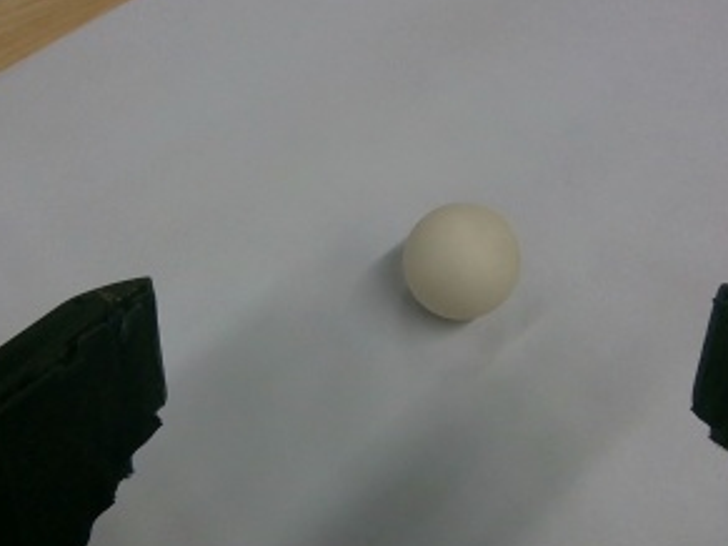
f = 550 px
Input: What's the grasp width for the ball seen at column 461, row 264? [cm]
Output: Width-wise, the ball seen at column 461, row 264 comes in at 3.9 cm.
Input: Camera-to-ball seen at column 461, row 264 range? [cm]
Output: The distance between the lens and the ball seen at column 461, row 264 is 17.4 cm.
